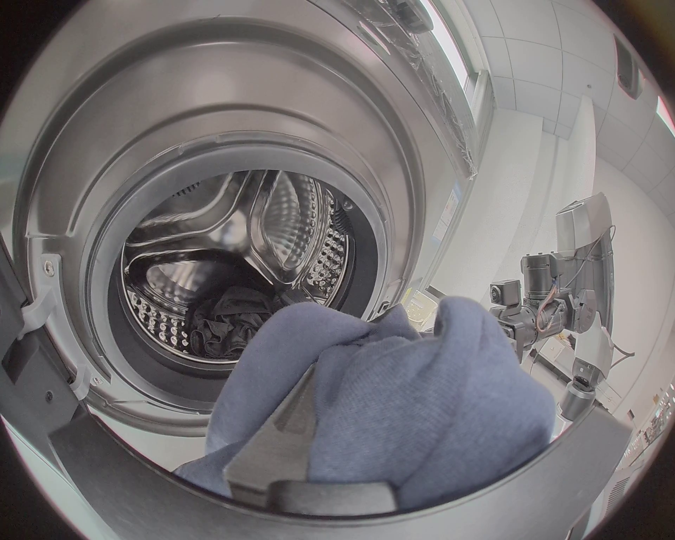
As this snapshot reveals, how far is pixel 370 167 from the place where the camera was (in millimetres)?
145

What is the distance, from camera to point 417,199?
203 millimetres

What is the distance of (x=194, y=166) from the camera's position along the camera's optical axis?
0.232ft

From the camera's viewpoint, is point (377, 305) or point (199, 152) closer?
point (199, 152)

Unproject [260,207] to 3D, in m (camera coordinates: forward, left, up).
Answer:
(0.371, 0.169, 0.137)

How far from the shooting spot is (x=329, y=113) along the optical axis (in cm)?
10.0

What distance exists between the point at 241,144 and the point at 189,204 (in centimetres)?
30.3

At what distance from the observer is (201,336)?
0.843ft

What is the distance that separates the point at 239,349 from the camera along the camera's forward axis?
0.273 meters

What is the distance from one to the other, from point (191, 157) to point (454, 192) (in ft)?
1.113

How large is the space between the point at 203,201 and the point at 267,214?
14.7cm

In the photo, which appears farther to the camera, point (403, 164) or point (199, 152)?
point (403, 164)

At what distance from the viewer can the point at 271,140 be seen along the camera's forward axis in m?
0.088

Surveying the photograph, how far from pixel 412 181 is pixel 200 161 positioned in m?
0.194

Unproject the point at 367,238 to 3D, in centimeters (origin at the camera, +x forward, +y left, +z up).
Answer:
(20.5, -3.5, 3.5)

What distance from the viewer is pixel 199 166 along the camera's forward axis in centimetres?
7.3

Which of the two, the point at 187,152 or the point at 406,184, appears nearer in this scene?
the point at 187,152

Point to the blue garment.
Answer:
(429, 401)
